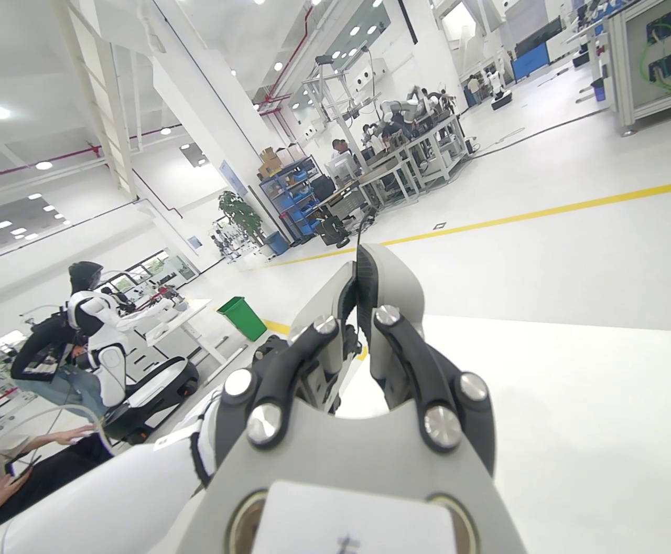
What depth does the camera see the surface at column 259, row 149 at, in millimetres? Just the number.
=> 4767
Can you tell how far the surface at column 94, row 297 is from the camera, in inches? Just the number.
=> 73.9
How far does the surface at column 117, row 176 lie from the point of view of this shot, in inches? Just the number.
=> 259.8
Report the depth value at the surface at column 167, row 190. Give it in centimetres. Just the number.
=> 674.9
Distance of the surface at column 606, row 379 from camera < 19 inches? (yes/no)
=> Yes
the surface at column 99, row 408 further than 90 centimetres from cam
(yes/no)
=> Yes
